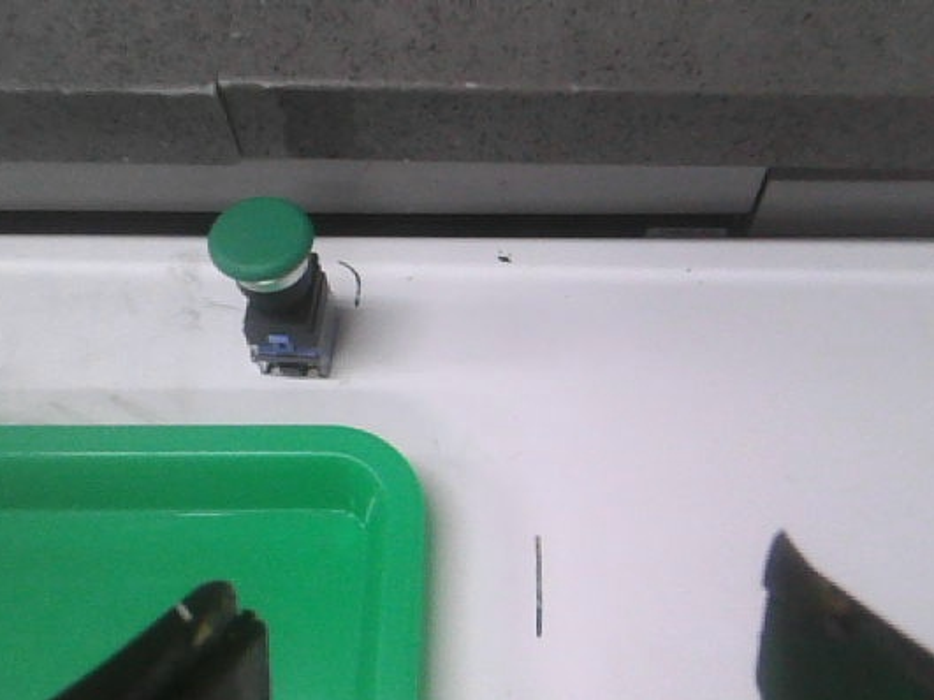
Please report the distance between the fingertips and the green tray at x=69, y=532. In mm, please. Answer: roughly 273 mm
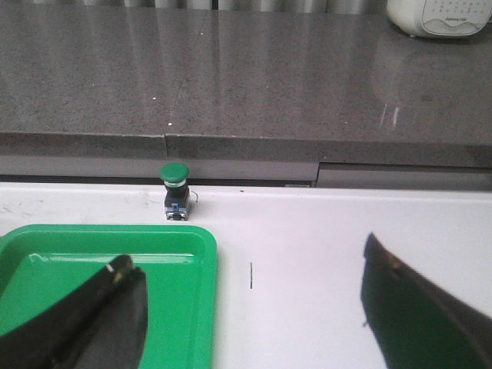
Please report the distance between the fingertips and the green tray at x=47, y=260. In mm, please. Answer: roughly 434 mm
